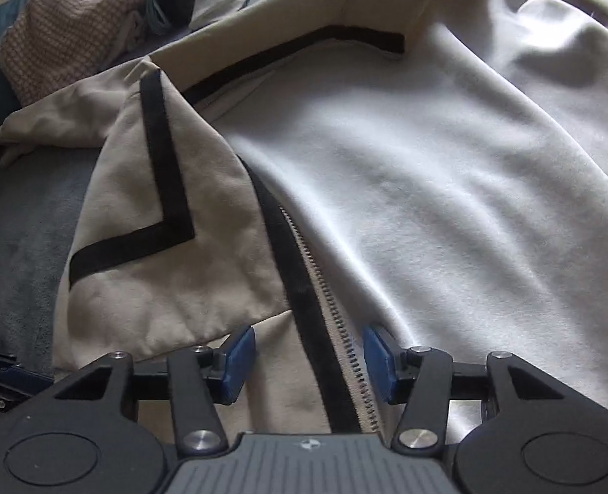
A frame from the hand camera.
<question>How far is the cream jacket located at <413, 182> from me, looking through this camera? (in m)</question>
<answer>I'd say 0.189 meters.</answer>
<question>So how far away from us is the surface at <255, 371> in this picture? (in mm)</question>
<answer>It's roughly 161 millimeters from the lens.</answer>
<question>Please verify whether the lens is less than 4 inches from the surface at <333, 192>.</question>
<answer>no</answer>
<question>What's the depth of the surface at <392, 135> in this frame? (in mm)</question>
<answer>About 211 millimeters from the camera.</answer>
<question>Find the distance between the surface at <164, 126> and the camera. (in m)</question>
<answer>Around 0.199 meters.</answer>
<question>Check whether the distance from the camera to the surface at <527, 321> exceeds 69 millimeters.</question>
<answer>yes</answer>
